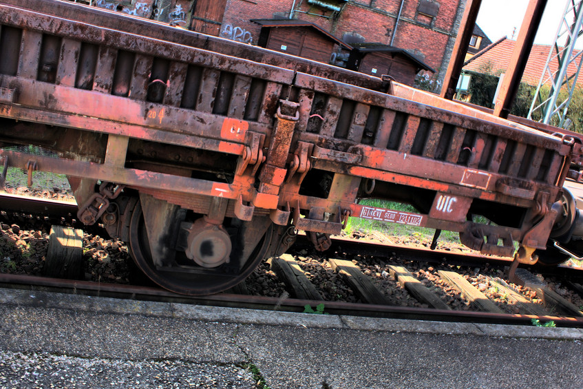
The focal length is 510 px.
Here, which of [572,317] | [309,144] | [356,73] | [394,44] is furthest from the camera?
[394,44]

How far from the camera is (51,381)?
9.37 ft

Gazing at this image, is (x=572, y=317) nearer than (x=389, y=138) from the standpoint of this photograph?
No

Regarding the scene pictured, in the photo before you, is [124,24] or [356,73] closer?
[124,24]

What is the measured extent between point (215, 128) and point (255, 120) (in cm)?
34

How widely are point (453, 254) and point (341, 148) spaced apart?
12.3 feet

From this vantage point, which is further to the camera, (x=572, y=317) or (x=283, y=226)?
(x=572, y=317)

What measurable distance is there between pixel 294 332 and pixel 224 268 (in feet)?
3.36

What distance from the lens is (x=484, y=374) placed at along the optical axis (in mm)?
4052

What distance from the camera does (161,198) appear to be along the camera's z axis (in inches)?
161

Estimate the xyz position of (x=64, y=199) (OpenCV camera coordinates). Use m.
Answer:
(-2.81, 0.06, 6.37)

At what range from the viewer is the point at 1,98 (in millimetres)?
3364

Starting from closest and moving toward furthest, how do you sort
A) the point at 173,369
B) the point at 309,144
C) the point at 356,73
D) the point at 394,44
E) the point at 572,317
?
the point at 173,369 → the point at 309,144 → the point at 356,73 → the point at 572,317 → the point at 394,44

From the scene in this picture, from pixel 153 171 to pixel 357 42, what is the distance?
26175 millimetres

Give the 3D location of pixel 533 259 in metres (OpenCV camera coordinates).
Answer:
(2.58, 0.70, 5.35)

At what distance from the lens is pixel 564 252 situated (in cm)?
624

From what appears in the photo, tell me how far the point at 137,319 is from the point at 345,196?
1.94m

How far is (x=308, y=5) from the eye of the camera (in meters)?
27.2

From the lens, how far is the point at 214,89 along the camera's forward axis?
380 centimetres

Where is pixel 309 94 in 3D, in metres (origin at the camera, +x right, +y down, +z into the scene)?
(0.14, -0.77, 3.95)

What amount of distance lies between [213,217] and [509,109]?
4.77m

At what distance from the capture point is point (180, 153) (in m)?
4.31

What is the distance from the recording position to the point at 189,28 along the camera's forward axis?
24.6 m
